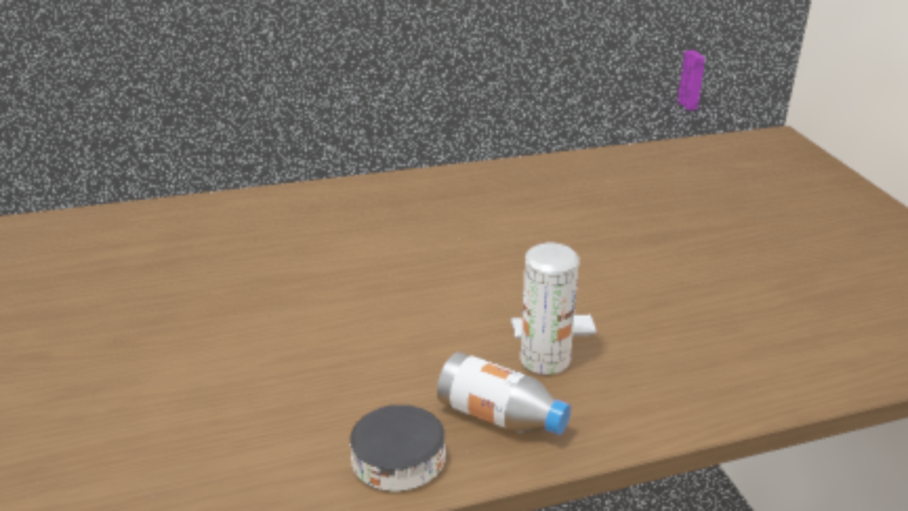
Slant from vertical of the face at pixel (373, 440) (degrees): 90
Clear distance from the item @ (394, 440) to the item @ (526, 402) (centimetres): 3.1
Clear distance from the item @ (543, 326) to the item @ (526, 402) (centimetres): 4.8
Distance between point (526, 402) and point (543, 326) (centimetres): 9.8
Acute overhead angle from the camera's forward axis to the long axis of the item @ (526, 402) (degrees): 59
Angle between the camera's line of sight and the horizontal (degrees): 31
